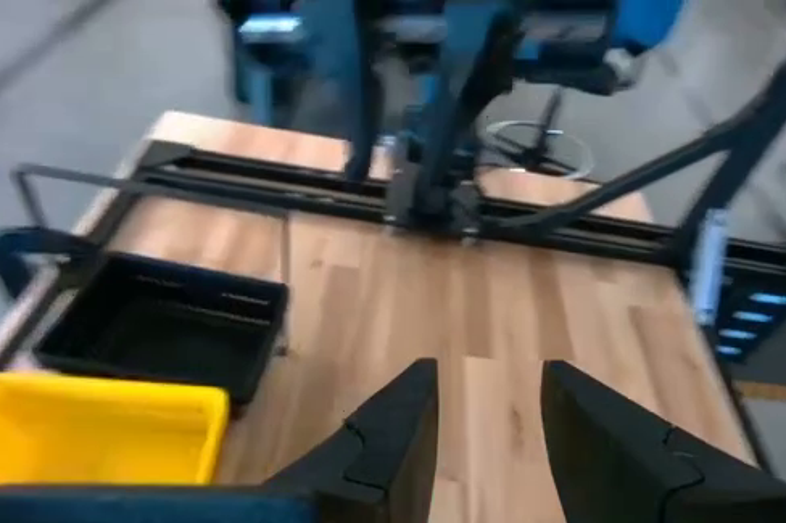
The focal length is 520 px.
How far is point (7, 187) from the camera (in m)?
1.75
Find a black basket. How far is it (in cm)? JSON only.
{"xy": [166, 322], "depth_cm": 46.7}
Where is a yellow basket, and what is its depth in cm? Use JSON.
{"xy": [45, 427], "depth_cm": 36.7}
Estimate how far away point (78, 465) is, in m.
0.37
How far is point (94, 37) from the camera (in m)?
2.53
